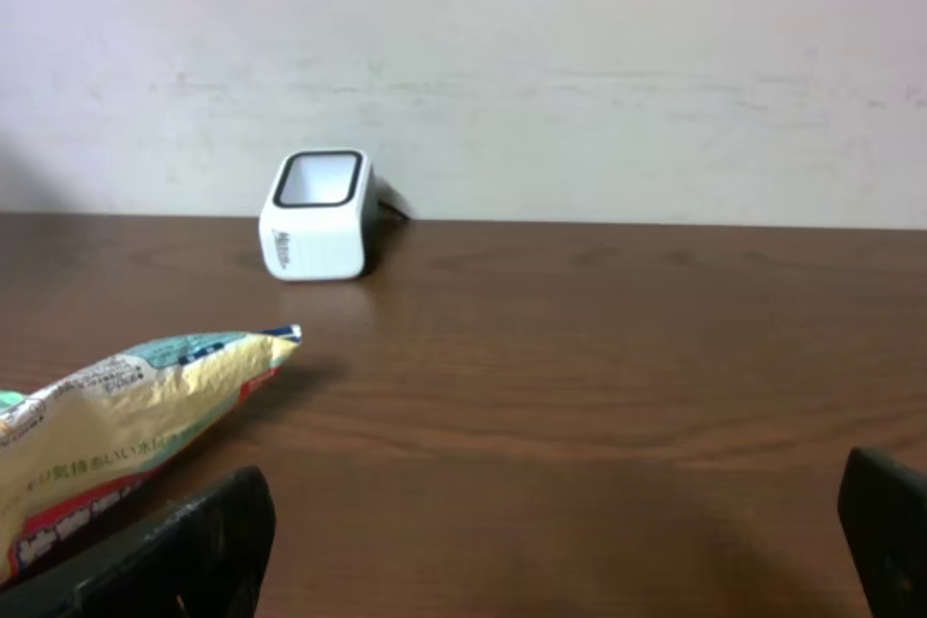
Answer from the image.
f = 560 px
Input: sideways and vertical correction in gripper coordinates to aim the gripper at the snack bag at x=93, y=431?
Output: The gripper should go 20.4 cm to the left and 8.3 cm down.
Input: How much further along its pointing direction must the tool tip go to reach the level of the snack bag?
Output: The snack bag is 12.9 cm ahead.
